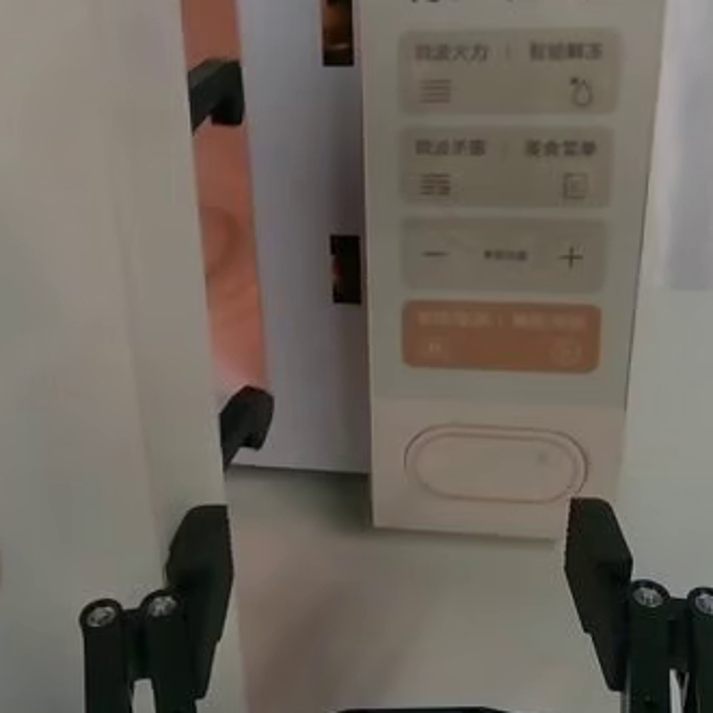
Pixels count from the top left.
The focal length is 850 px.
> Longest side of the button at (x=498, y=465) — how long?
58 millimetres.
